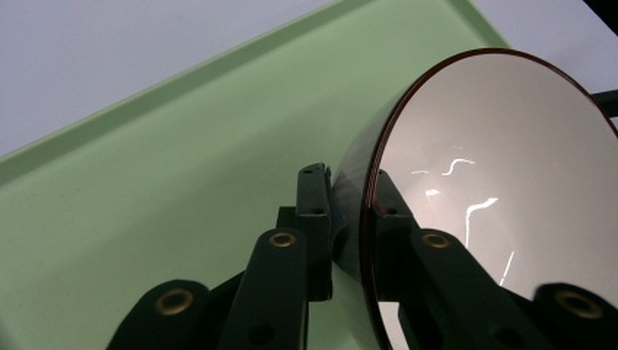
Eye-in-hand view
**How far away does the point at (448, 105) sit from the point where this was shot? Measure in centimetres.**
17.0

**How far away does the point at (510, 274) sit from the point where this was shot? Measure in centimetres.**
18.5

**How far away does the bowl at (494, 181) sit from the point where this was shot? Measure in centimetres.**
19.3

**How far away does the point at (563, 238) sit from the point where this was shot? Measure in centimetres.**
18.1

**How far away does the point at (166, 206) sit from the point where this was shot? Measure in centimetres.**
21.1

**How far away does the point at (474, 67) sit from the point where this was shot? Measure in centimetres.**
14.7

